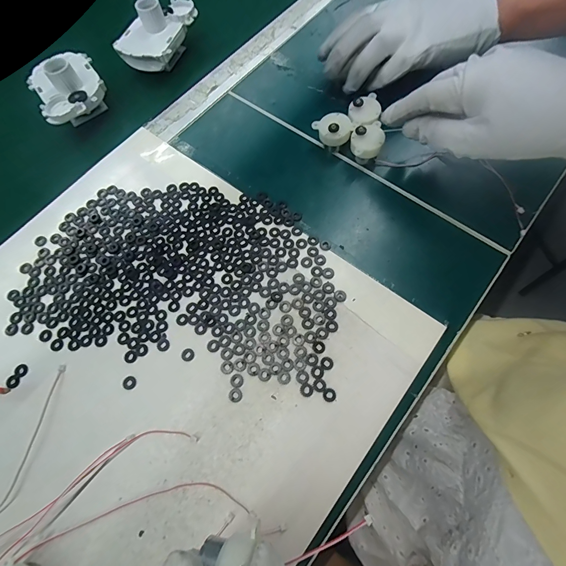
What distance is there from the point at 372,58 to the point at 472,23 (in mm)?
97

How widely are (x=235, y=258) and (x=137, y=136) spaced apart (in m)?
0.194

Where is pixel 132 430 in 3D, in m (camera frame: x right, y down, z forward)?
(-0.117, 0.115, 0.251)

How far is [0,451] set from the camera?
0.822 feet

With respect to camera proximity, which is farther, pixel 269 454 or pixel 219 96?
pixel 219 96

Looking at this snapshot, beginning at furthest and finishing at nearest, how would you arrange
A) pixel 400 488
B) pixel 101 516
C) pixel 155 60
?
pixel 155 60 > pixel 400 488 > pixel 101 516

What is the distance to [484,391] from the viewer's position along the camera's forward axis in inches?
10.61

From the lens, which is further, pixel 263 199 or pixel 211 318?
pixel 263 199

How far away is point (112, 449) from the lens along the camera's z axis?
9.63 inches

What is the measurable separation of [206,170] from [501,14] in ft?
1.061

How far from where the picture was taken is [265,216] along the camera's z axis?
0.316 metres

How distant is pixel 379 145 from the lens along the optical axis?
1.025ft

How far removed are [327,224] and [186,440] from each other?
0.222 metres

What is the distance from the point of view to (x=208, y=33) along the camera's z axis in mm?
1449

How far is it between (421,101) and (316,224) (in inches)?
5.09

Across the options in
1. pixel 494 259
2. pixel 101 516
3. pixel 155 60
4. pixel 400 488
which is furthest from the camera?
pixel 155 60

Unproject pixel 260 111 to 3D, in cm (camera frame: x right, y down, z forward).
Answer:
(-2.6, -19.6, 36.8)

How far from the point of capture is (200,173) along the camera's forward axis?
337mm

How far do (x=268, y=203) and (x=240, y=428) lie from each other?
205 mm

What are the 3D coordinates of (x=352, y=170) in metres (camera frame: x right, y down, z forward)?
(0.072, -0.116, 0.334)

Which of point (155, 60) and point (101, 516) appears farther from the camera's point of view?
point (155, 60)

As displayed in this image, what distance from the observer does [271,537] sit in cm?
21.8

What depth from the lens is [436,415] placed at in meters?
0.300
